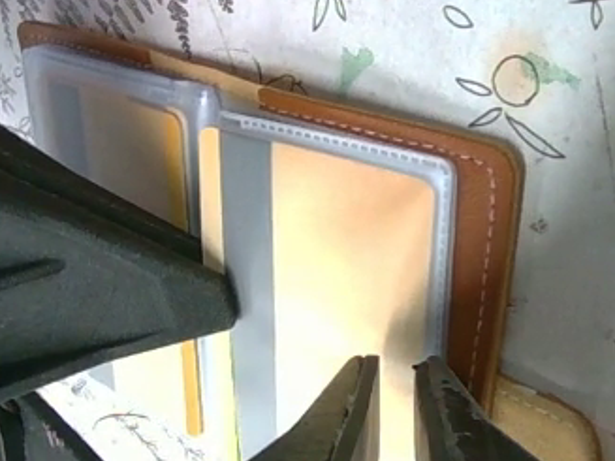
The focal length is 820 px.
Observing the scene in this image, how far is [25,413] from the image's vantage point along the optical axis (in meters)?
0.340

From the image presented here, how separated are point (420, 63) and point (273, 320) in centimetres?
6.6

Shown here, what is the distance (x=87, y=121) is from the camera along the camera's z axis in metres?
0.211

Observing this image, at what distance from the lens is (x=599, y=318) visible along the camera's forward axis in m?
0.124

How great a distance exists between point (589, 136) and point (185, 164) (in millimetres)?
95

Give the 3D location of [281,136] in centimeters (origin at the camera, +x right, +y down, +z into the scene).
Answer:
(-0.5, -1.8, 15.8)

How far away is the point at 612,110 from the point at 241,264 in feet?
0.294

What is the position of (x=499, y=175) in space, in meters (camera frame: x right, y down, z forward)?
(0.031, -0.009, 0.130)

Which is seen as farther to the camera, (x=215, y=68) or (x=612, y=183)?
(x=215, y=68)

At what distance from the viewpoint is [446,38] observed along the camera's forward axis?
0.133 metres

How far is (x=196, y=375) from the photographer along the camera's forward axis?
0.694ft

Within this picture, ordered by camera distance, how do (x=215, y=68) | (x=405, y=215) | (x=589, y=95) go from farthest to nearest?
1. (x=215, y=68)
2. (x=405, y=215)
3. (x=589, y=95)

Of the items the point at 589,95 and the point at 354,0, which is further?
the point at 354,0

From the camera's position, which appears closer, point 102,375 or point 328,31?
point 328,31

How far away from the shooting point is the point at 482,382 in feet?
0.467

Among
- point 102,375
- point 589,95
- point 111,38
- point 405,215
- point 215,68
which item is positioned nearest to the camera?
point 589,95

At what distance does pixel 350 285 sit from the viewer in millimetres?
156

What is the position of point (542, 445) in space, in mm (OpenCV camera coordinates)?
(42, 38, 138)

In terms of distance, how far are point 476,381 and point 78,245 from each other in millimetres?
82

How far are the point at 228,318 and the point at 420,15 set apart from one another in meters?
0.079

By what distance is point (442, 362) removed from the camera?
13.4 centimetres

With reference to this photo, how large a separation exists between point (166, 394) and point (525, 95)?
0.146 metres

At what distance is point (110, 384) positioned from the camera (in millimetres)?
268
